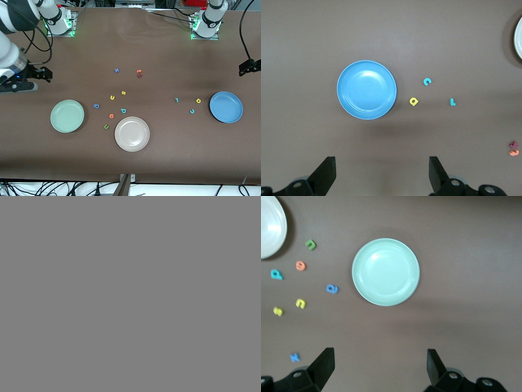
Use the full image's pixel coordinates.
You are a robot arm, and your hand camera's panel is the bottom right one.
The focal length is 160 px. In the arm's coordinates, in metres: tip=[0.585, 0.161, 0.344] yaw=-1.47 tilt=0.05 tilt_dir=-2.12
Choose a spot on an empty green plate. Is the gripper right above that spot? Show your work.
Empty green plate: pixel (385, 271)
Spot straight below the gripper: (383, 297)
Offset right in the image ≈ 0.009 m
Offset up in the image ≈ 0.080 m
Image right, in the arm's axes = (cos(yaw), sin(yaw)) = (cos(-1.47), sin(-1.47)) = (0.101, -0.995)
Image up, in the arm's axes = (-sin(yaw), cos(yaw)) = (0.995, 0.101)
Move = offset right · image right + offset up · image up = 0.009 · (0.101, -0.995) + 0.080 · (0.995, 0.101) = (0.081, -0.001) m
Target = tip + move = (0.585, 0.161) + (0.081, -0.001) = (0.666, 0.160) m
Distance to move = √(0.081² + (-0.001)²) = 0.081 m
Lined up (within 0.02 m)? 0.081 ≥ 0.02, so no
